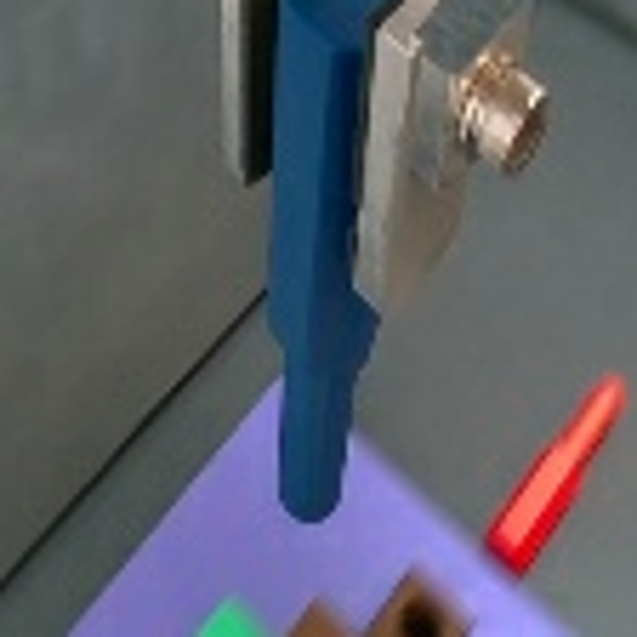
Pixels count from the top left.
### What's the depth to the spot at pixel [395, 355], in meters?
The camera is 0.520 meters from the spot at pixel [395, 355].

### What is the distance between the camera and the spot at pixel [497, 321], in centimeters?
Its depth is about 52.9 centimeters.

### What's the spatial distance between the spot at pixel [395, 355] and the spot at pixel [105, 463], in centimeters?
About 17.1 centimeters, straight-line.

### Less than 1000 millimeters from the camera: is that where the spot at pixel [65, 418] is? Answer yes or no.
yes

